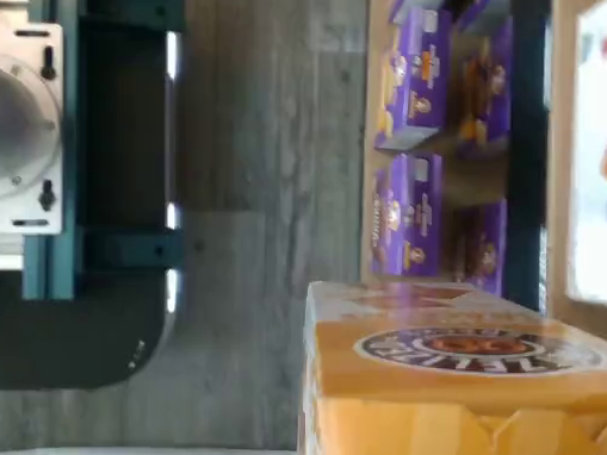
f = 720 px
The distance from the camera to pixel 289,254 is 109.0 centimetres.
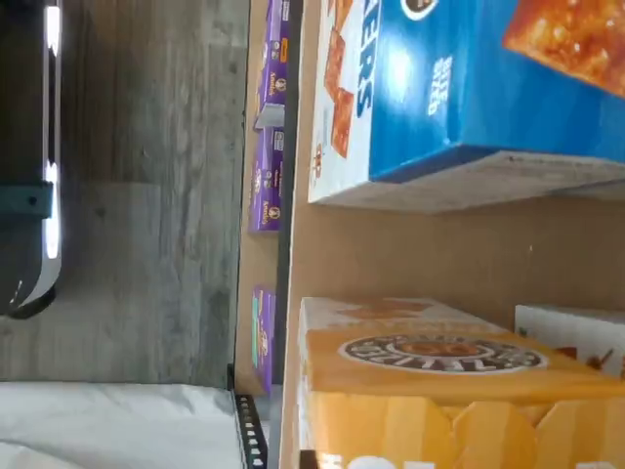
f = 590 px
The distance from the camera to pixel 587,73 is 12.8 centimetres.
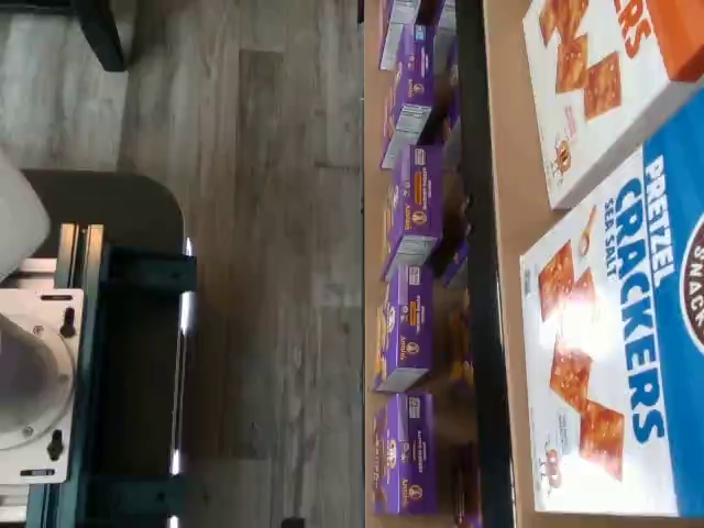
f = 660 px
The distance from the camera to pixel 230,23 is 132.9 centimetres.
